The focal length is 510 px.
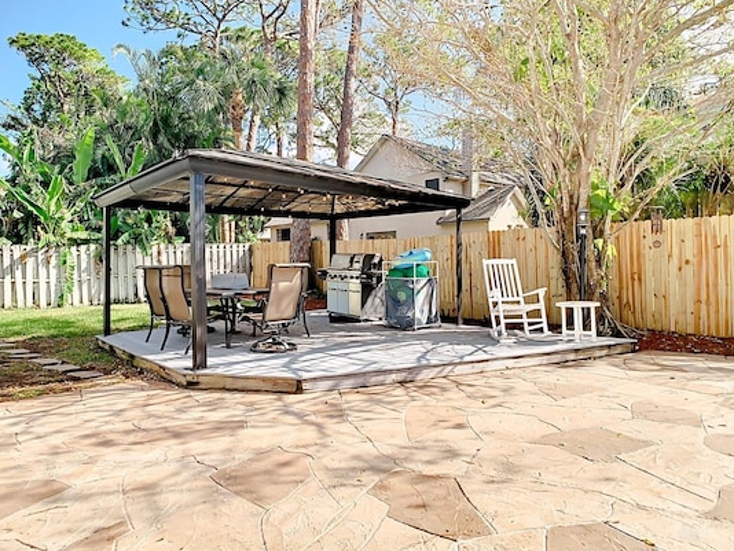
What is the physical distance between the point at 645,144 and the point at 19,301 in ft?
47.4

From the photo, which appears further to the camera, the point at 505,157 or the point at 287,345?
the point at 505,157

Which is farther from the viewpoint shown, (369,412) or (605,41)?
(605,41)

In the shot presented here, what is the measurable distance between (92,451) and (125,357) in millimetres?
3633

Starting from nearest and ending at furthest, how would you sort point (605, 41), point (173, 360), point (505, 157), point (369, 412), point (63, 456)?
point (63, 456) → point (369, 412) → point (173, 360) → point (605, 41) → point (505, 157)

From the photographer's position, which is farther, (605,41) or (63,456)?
(605,41)

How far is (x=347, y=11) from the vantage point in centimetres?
1062

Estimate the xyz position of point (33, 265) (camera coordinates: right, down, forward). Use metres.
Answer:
(-8.79, -0.26, 13.30)

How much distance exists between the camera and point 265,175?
622 cm

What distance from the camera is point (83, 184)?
16531 millimetres

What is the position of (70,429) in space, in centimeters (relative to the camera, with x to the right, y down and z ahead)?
(-234, 122, 401)

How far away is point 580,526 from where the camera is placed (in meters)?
2.47

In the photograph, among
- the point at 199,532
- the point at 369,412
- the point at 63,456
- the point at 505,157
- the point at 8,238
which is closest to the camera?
the point at 199,532

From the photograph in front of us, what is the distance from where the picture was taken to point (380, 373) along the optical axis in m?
5.57

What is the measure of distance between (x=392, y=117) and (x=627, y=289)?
536 inches

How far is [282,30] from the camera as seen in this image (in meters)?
21.9

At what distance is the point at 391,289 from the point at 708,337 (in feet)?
15.7

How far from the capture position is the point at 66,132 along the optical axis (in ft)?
70.8

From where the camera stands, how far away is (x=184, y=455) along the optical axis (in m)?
3.42

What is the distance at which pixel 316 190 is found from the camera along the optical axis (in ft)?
23.3

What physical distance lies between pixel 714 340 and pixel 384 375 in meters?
5.13

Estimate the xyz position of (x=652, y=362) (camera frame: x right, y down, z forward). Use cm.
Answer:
(358, 109, 655)

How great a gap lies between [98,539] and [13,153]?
14923 millimetres
